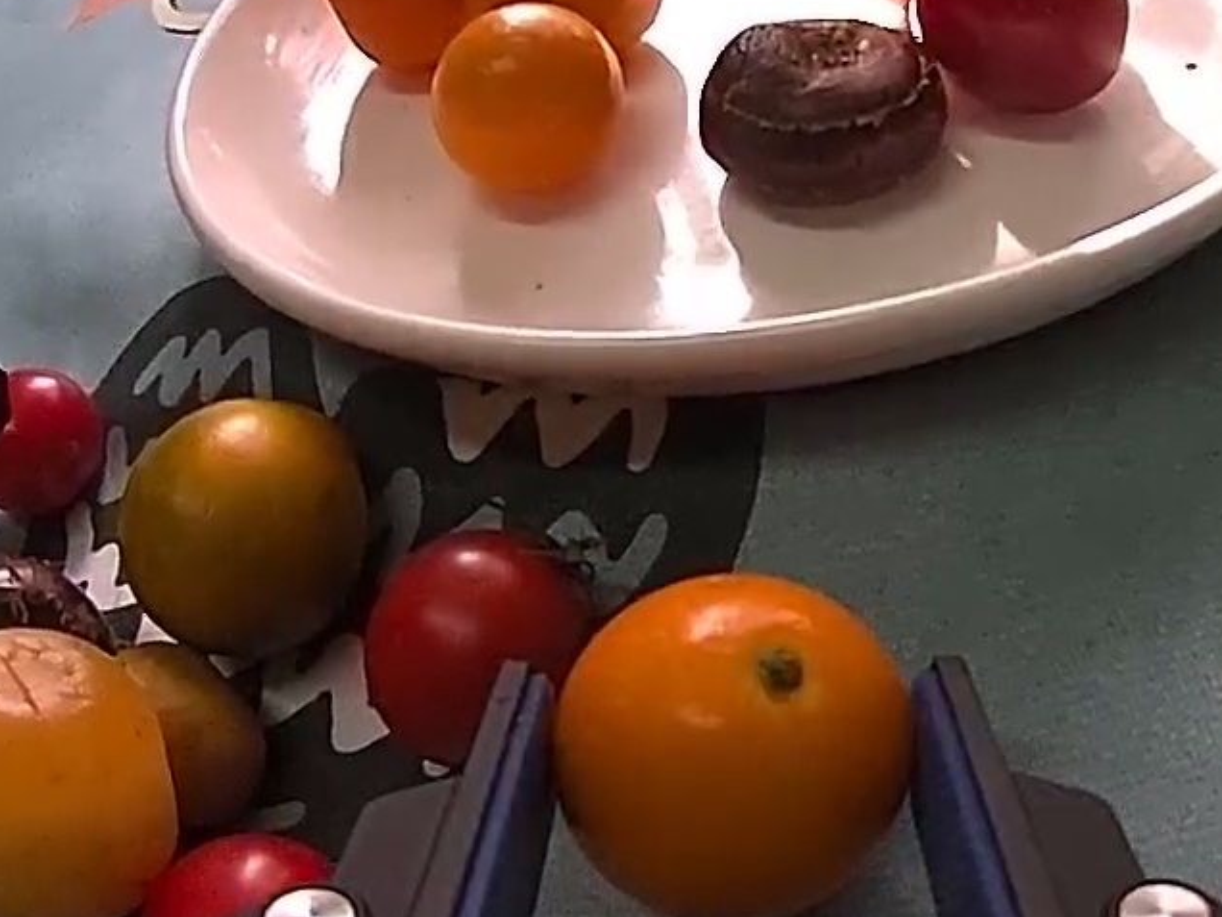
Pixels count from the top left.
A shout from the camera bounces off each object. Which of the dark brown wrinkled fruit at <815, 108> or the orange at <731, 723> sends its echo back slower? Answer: The dark brown wrinkled fruit
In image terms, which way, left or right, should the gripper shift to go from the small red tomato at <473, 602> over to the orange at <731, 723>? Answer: Right
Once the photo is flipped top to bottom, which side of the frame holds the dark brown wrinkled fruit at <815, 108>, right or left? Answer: Right
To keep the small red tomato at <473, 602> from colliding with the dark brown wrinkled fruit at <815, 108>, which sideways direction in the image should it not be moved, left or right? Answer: Right
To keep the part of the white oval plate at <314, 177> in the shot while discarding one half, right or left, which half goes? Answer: Right
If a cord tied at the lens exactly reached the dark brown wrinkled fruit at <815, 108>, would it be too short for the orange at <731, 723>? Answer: No
